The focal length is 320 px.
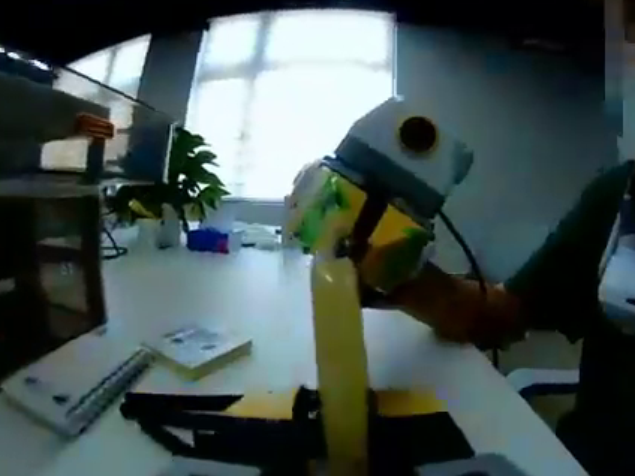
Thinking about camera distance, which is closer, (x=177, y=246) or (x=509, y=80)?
(x=177, y=246)

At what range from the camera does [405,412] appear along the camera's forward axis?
81 millimetres

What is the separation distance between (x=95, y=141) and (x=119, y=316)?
0.791 ft

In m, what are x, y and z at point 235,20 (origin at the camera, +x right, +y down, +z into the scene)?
(-0.751, -2.003, 2.325)

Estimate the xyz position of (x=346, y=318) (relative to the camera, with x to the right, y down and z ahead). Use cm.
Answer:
(0.8, 2.2, 8.7)

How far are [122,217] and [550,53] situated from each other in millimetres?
3309

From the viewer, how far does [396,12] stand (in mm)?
2120

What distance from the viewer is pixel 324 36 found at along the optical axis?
225.6 cm

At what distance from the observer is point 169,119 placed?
0.791 feet

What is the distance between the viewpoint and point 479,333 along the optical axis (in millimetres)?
316

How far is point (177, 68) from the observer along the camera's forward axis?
7.822 ft

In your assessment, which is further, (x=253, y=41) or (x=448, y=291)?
(x=253, y=41)

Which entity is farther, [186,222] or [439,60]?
[439,60]

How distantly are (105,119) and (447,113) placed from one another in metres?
2.463

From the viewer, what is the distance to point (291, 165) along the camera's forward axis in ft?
7.884

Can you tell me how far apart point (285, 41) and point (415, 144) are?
2676mm

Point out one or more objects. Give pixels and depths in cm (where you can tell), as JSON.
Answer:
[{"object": "yellow ruler", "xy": [340, 394], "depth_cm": 8.1}, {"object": "white desk", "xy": [38, 469]}]

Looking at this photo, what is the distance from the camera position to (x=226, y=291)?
1.534ft
